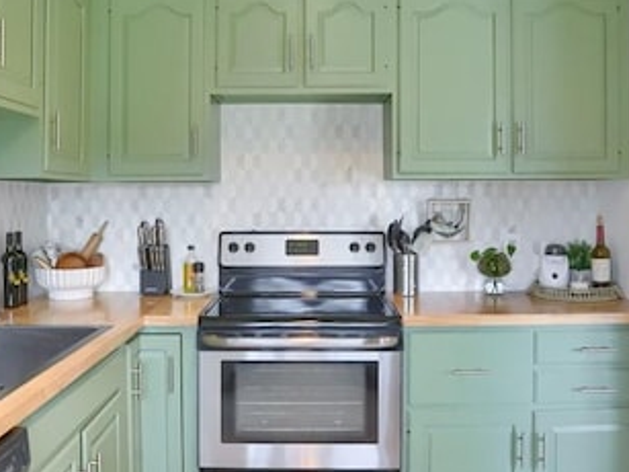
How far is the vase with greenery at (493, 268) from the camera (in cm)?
276.2
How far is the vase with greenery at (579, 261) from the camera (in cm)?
274.6
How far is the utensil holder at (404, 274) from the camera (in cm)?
278.3
